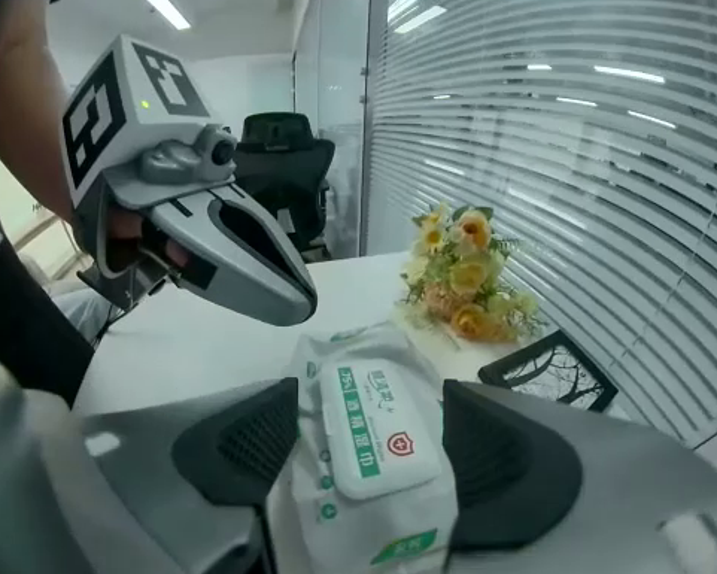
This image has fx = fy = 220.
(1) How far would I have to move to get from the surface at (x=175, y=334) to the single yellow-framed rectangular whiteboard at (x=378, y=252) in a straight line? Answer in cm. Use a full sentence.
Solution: I can't spot any single yellow-framed rectangular whiteboard.
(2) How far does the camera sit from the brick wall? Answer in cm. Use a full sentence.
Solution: I can't see the brick wall here.
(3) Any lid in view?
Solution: yes
